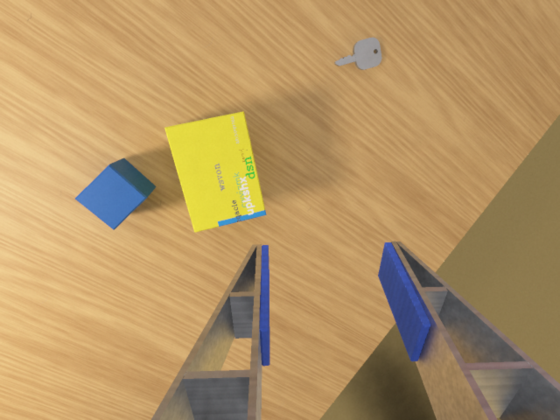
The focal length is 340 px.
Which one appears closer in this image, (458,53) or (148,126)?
(148,126)

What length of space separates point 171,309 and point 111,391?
0.107 m

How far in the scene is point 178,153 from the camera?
0.237 metres

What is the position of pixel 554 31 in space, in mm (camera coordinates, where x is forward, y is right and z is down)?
(329, 267, -174)

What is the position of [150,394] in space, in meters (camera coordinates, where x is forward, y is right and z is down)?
(0.348, -0.133, 0.189)

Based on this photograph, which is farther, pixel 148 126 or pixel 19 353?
pixel 19 353

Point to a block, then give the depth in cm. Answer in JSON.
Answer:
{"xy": [115, 192], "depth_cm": 24.9}

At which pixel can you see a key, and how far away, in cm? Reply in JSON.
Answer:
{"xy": [363, 54], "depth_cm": 29.7}

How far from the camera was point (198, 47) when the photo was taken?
27.5 centimetres

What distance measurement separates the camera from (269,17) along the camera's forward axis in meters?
0.279

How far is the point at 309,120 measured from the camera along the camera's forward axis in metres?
0.307

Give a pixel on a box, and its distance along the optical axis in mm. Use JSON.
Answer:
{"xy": [217, 171], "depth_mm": 245}

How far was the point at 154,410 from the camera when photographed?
354 mm

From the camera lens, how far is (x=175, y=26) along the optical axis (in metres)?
0.268

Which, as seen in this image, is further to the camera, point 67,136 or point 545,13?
point 545,13

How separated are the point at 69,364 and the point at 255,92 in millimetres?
308

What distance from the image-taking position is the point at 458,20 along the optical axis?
309 mm

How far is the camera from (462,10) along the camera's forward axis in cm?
30.8

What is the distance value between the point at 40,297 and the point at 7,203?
0.288 ft

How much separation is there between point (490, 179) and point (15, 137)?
0.442 metres
